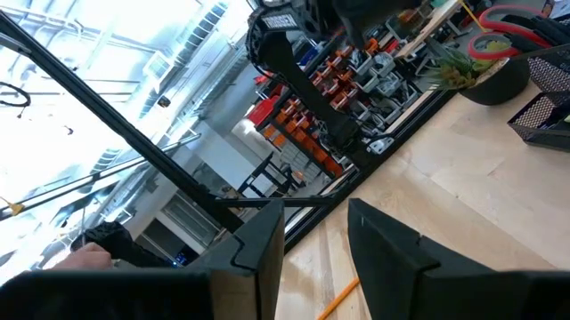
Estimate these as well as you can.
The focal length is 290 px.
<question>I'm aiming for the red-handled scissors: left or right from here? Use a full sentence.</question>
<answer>Horizontally, the red-handled scissors are offset from the gripper to the right.</answer>
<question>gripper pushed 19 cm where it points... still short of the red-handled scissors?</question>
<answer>yes</answer>
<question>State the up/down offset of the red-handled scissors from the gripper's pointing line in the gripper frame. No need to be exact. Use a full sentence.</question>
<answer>The tool-frame vertical offset from the gripper line to the red-handled scissors comes out to 10 cm up.</answer>
